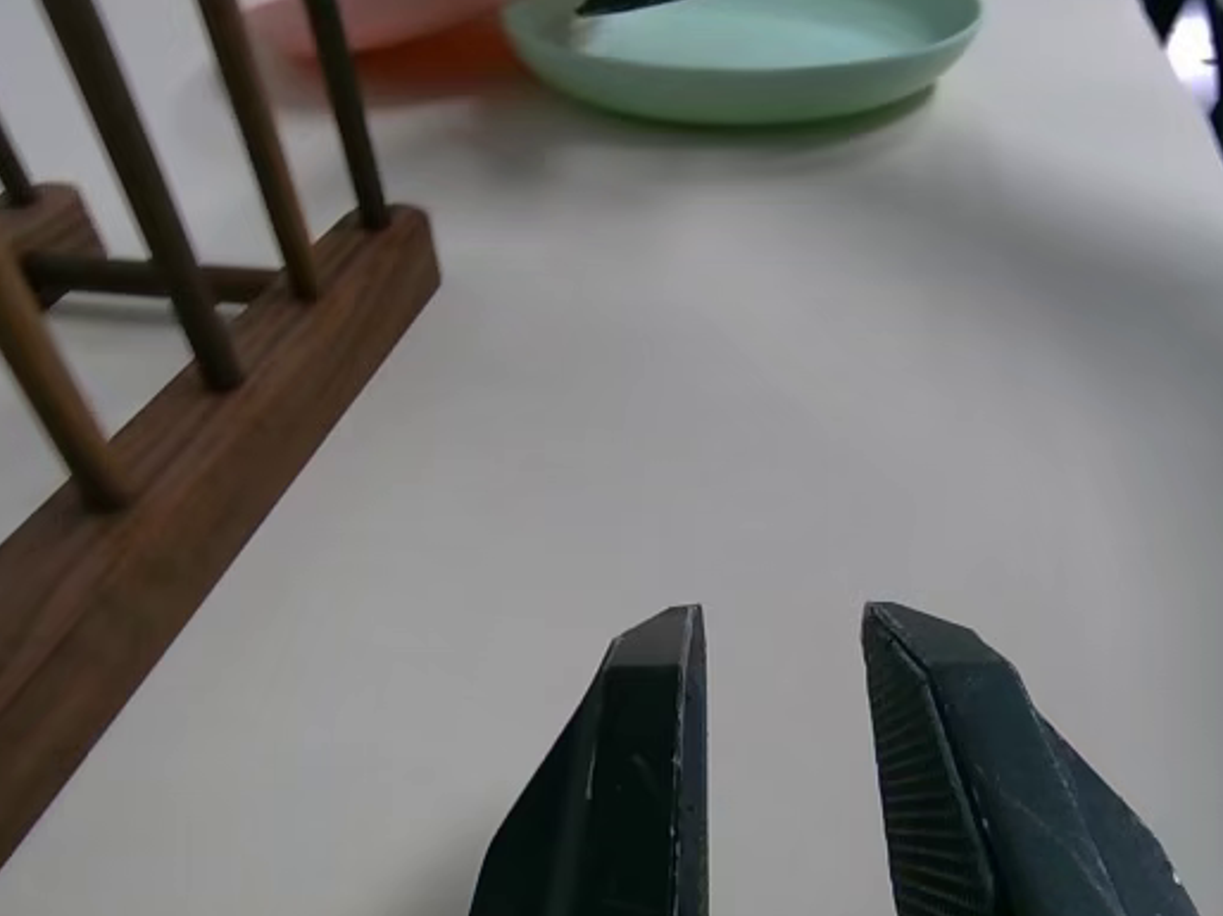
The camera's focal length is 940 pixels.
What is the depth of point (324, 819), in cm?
14.2
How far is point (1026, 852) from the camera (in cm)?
6.2
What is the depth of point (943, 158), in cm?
32.1
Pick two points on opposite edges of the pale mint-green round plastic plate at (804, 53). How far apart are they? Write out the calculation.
Physical size ~ 16.0 cm
Edge pixels: (519, 53), (960, 53)
Apparent size = 960 - 519 = 441 px
